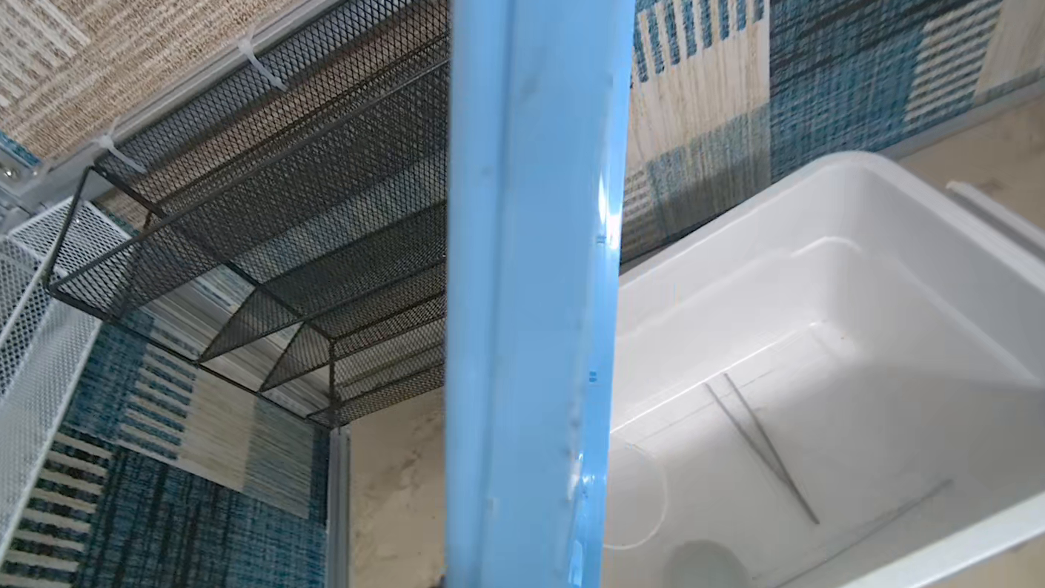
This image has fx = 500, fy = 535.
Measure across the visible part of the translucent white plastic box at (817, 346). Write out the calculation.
Real size ~ 24.3 cm
Edges: (751, 199), (924, 585)
Apparent size = sqrt((924 - 751)**2 + (585 - 199)**2) = 423 px
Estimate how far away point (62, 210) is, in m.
0.39
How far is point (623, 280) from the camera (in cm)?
38.4
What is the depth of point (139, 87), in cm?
39.6
